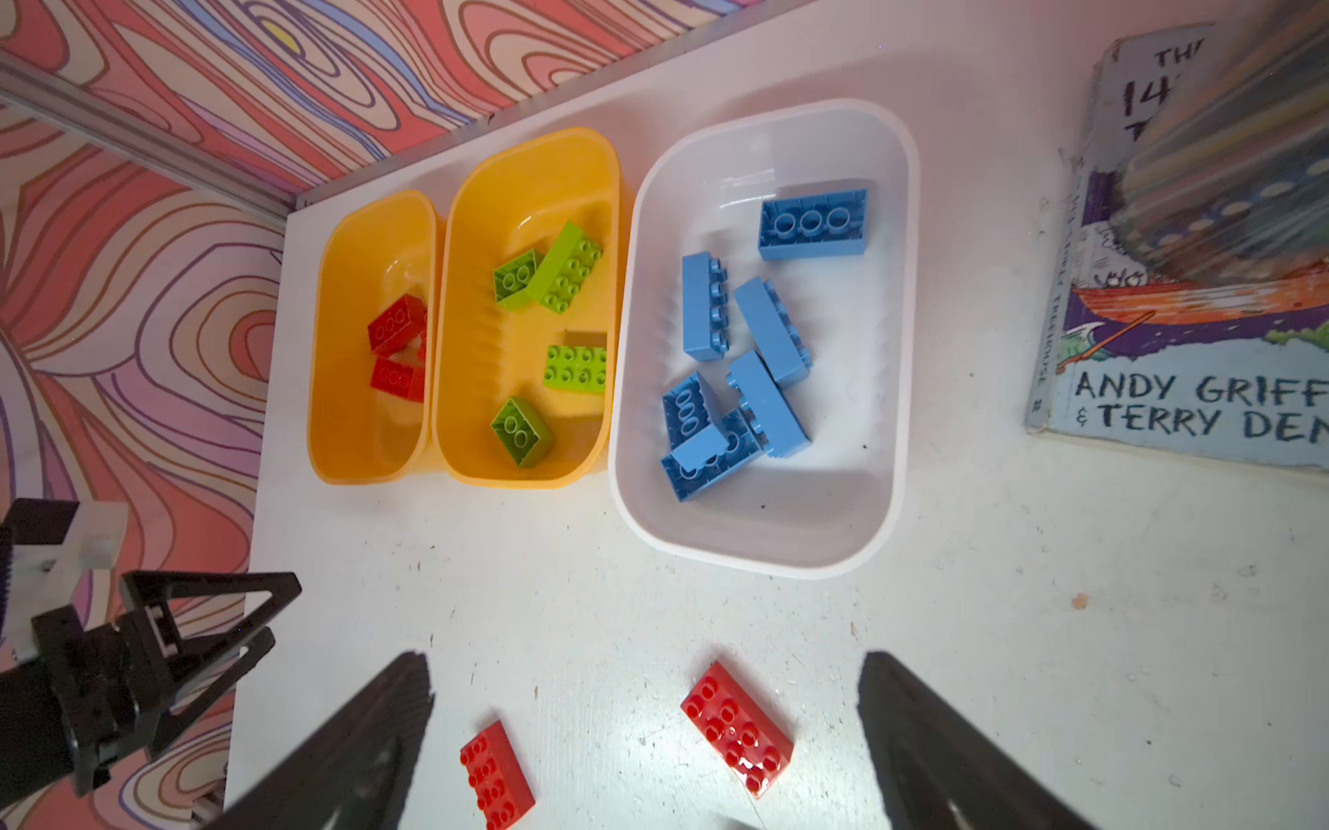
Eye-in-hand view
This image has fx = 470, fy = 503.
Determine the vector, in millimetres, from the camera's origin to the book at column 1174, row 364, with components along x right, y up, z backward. (249, 21, -216)
